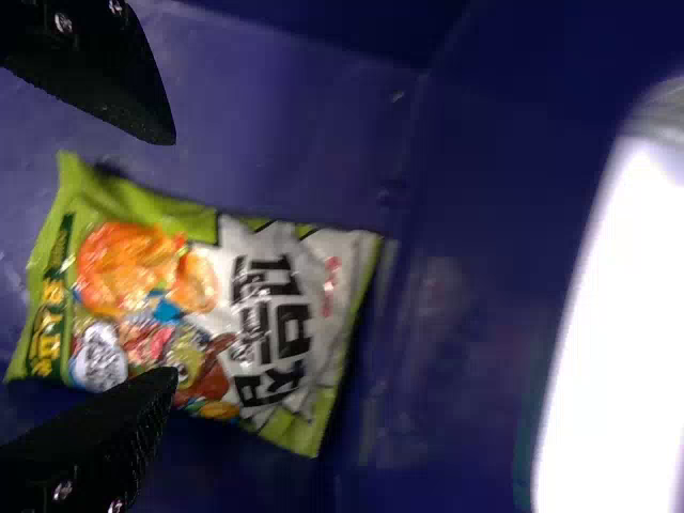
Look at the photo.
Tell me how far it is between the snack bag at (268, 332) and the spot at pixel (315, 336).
about 0.033 metres
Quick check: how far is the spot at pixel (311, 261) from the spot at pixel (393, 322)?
about 0.076 metres
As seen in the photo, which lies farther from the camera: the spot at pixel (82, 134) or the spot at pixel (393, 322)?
the spot at pixel (82, 134)
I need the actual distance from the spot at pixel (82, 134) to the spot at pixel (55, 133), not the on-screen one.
about 0.021 metres
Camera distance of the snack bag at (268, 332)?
about 0.287 metres
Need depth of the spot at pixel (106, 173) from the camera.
about 0.327 metres
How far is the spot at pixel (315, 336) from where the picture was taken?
about 0.296 metres
